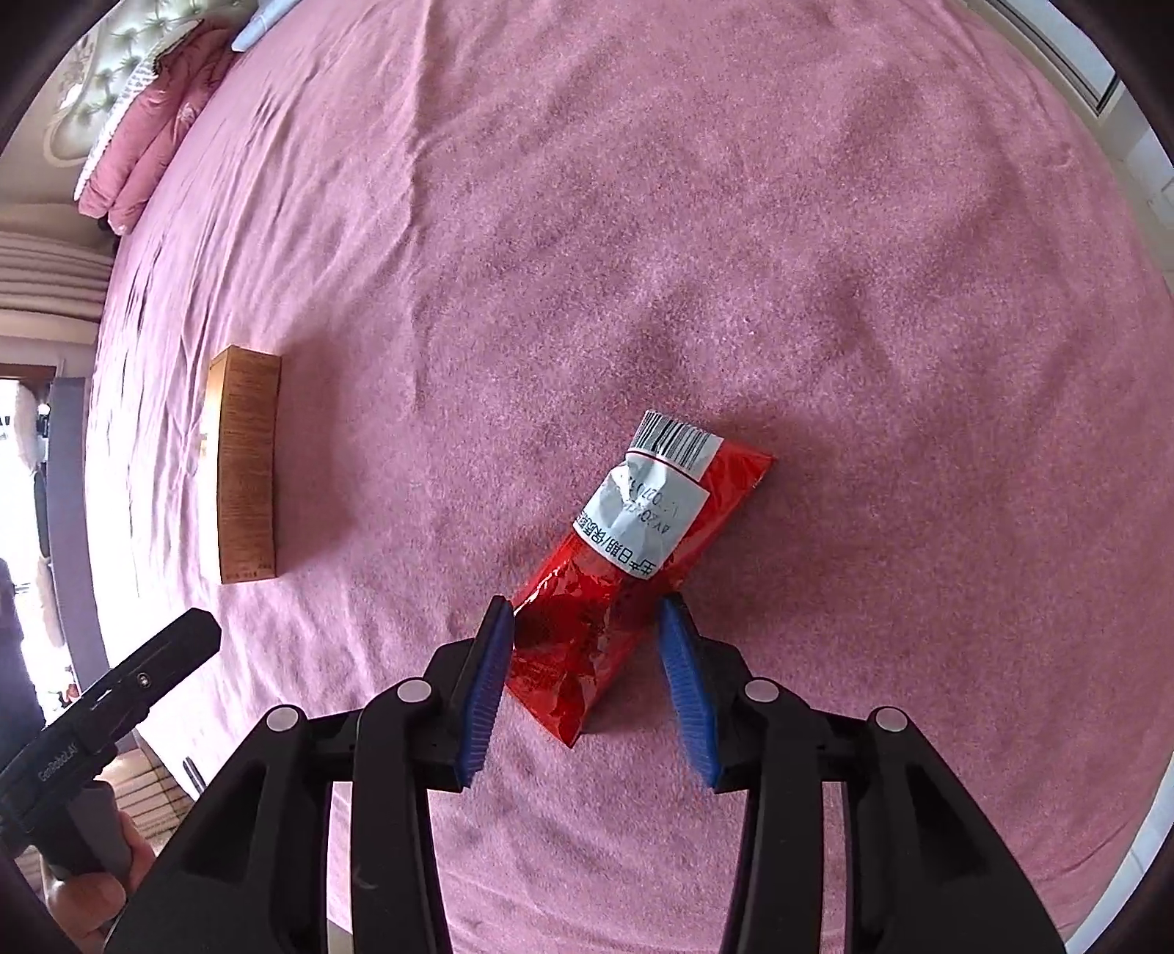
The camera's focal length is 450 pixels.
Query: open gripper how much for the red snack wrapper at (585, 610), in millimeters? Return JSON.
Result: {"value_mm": 30}
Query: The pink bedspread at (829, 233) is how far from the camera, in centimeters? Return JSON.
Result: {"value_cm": 10.6}
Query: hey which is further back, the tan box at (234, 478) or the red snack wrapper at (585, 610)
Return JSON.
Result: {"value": "tan box"}
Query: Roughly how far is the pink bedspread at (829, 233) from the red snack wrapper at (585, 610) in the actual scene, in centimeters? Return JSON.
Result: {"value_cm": 13.4}
